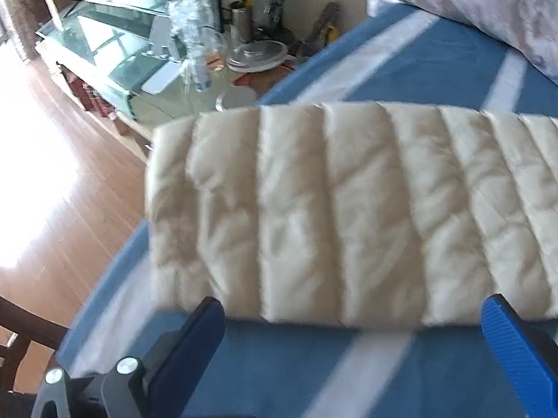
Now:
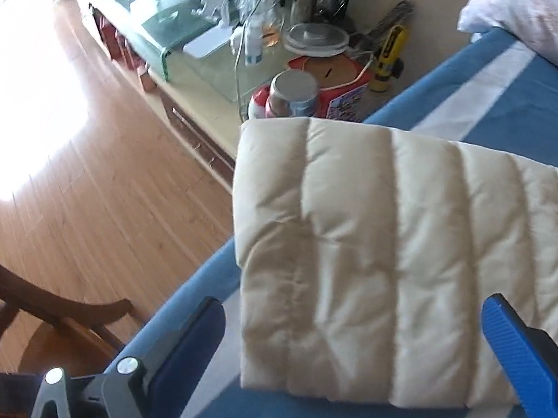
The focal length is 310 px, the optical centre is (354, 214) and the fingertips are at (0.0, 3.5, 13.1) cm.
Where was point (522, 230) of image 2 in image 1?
[388, 161]
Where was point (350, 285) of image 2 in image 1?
[220, 221]
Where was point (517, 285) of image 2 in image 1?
[380, 207]
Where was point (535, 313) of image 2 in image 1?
[412, 235]
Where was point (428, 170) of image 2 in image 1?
[283, 128]
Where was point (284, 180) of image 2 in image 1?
[175, 158]
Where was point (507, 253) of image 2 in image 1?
[368, 181]
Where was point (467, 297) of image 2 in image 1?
[321, 219]
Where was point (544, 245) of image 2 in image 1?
[419, 172]
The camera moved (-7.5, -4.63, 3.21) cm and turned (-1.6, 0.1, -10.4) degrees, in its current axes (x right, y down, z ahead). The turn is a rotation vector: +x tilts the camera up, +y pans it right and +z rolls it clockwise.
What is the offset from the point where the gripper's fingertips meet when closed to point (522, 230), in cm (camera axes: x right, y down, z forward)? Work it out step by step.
Match in image 1: (388, 161)
Lens distortion: too large to triangulate
Estimated depth ≈ 16.9 cm
Right of the camera ≈ 10.3 cm
Down from the camera ≈ 1.0 cm
Offset = (right, down, depth) − fingertips = (10.3, 1.0, 16.9) − (0.0, 3.5, 13.1) = (10.3, -2.5, 3.8) cm
Between the fingers? no
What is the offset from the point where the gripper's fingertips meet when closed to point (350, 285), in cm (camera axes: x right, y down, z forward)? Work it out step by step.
Match in image 1: (220, 221)
Lens distortion: too large to triangulate
Estimated depth ≈ 13.4 cm
Right of the camera = (x − centre x) × depth ÷ focal length = (350 − 354) × 13.4 ÷ 310 = -0.2 cm
Down from the camera = (y − centre y) × depth ÷ focal length = (285 − 214) × 13.4 ÷ 310 = 3.1 cm
Offset = (right, down, depth) − fingertips = (-0.2, 3.1, 13.4) − (0.0, 3.5, 13.1) = (-0.2, -0.4, 0.3) cm
Between the fingers? yes
